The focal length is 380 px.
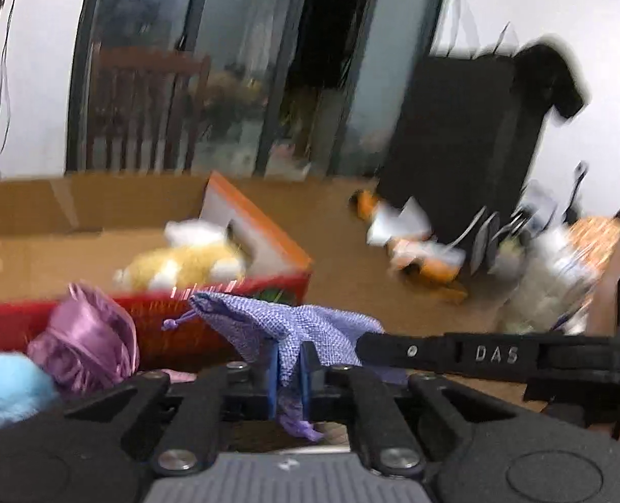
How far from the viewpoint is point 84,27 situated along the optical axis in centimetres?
135.2

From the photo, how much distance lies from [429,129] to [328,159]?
6.596ft

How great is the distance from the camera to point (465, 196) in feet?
1.802

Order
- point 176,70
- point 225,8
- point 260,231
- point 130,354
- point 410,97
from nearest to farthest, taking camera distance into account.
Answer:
point 130,354 → point 260,231 → point 410,97 → point 176,70 → point 225,8

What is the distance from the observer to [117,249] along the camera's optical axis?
1.205 feet

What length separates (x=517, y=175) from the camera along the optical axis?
55.3cm

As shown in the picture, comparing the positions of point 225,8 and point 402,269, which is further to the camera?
point 225,8

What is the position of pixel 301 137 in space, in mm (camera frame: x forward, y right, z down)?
(2474, -52, -766)

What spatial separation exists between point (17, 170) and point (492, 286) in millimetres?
1968

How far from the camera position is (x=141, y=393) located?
82mm

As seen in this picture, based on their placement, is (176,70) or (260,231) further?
(176,70)

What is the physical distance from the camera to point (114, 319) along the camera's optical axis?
0.614 feet

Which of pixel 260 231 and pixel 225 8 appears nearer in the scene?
pixel 260 231

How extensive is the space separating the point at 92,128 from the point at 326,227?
938 millimetres

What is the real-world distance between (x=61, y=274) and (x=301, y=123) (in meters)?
2.295

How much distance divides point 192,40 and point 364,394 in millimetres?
2060

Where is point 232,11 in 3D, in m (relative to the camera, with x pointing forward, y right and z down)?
(1.758, -0.407, -1.316)

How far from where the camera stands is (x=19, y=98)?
1272mm

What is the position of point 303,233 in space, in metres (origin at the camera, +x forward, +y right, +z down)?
(0.529, -0.009, -0.025)

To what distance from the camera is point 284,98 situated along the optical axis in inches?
89.88

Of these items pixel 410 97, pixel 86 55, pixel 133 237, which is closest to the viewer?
pixel 133 237

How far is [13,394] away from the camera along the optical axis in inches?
5.03

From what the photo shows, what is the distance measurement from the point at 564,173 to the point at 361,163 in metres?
1.483
